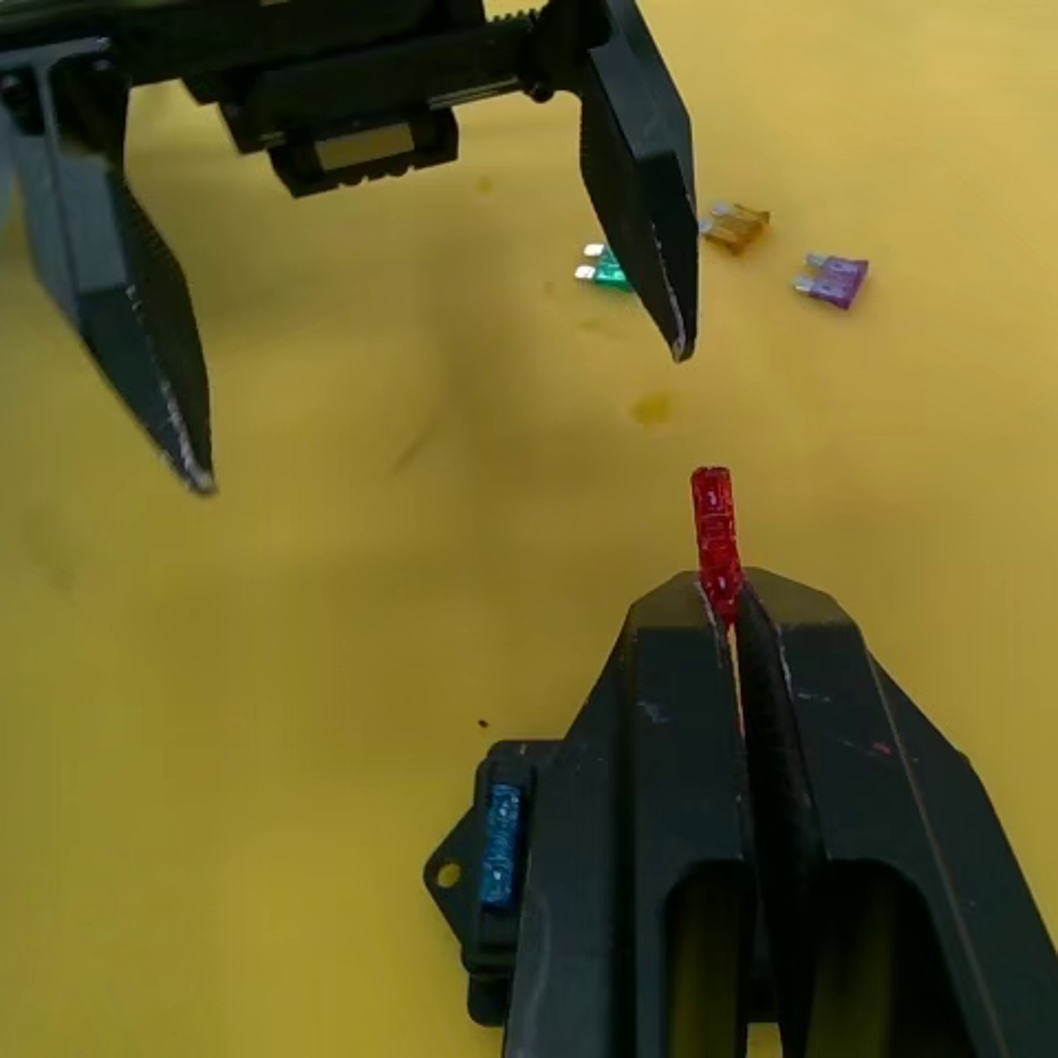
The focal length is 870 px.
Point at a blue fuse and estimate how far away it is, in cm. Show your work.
Pixel: (503, 810)
Edges: (495, 906), (506, 785)
Apparent size = √((506 − 495)² + (906 − 785)²) = 121 px
Real size ≈ 1.9 cm
Depth = focal length × real size / apparent size = 870 × 1.9 / 121 = 13.7 cm
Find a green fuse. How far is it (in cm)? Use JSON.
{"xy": [587, 274], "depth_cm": 25.4}
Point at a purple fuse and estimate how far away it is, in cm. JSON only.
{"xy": [832, 281], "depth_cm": 25.4}
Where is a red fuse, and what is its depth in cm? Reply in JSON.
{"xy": [715, 519], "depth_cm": 10.2}
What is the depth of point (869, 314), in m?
0.250
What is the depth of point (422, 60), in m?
0.156
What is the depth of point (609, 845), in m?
0.063
